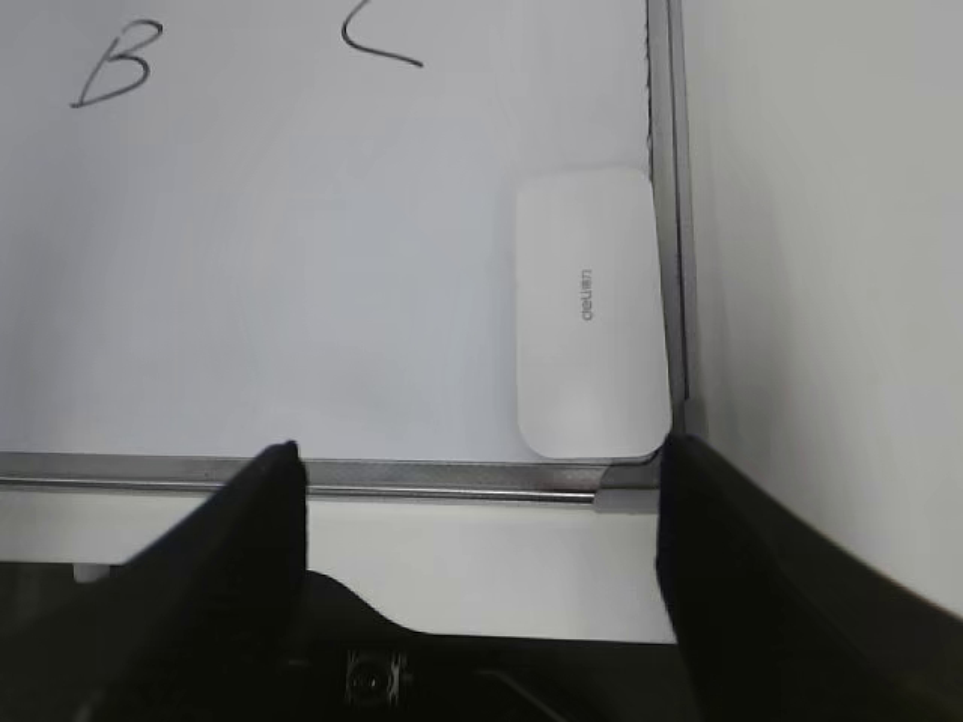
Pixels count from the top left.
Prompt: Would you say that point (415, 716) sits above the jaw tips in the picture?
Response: No.

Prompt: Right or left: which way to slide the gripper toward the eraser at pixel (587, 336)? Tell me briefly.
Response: For the eraser at pixel (587, 336), it's right.

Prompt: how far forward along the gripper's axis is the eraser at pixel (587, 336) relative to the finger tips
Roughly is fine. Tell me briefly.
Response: Something like 187 millimetres.

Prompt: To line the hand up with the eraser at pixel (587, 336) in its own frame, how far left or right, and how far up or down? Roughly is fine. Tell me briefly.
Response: Go 51 millimetres right and 59 millimetres down.

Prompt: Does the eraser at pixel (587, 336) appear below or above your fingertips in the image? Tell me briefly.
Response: In the image, the eraser at pixel (587, 336) is above the fingertips.

